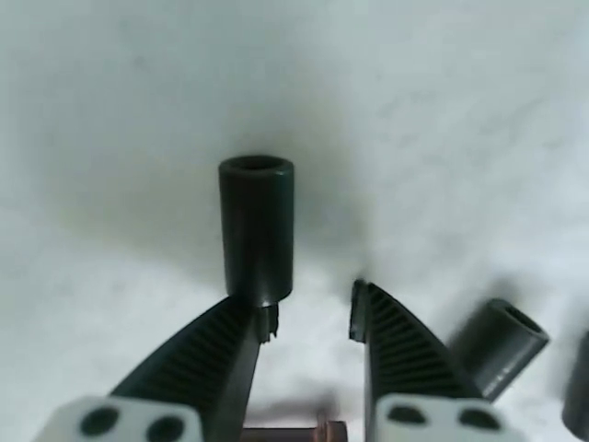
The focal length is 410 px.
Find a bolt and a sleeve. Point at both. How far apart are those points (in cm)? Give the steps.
Bolt: at (294, 429), depth ≈ 14.3 cm
Sleeve: at (256, 226), depth ≈ 10.4 cm
Offset across the image ≈ 7.1 cm
Depth offset = 14.3 − 10.4 = 3.9 cm
Total distance = √(offset across the image² + depth offset²) = √(7.1² + 3.9²) = 8.1 cm
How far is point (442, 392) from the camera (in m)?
0.084
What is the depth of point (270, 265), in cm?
11.0
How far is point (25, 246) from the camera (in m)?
0.110
